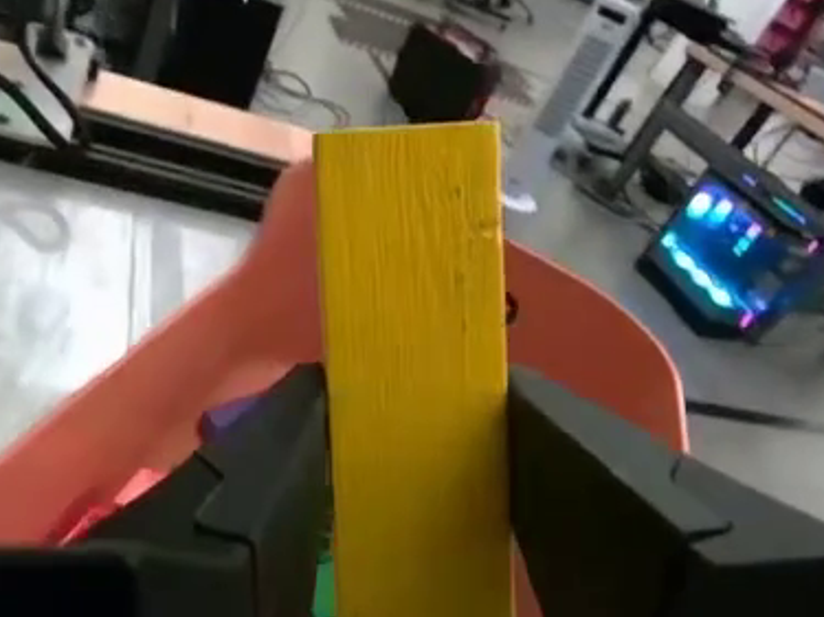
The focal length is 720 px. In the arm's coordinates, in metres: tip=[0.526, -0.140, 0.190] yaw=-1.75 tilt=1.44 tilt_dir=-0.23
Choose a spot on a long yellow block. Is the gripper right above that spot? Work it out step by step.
Long yellow block: pixel (412, 383)
Going straight down, the gripper lands at: (400, 404)
Gap right in the image ≈ -0.003 m
Gap up in the image ≈ -0.009 m, ignoring height (the point only appears above the landing spot because of the viewpoint)
Image right, in the arm's axes = (cos(yaw), sin(yaw)) = (cos(-1.75), sin(-1.75)) = (-0.178, -0.984)
Image up, in the arm's axes = (-sin(yaw), cos(yaw)) = (0.984, -0.178)
Move = gap right × image right + gap up × image up = -0.003 × (-0.178, -0.984) + (-0.009) × (0.984, -0.178) = (-0.008, 0.005) m
New position = tip + move = (0.526, -0.140) + (-0.008, 0.005) = (0.518, -0.135) m
Distance to move = √((-0.008)² + 0.005²) = 0.009 m
Lined up (within 0.02 m)? 0.009 < 0.02, so yes
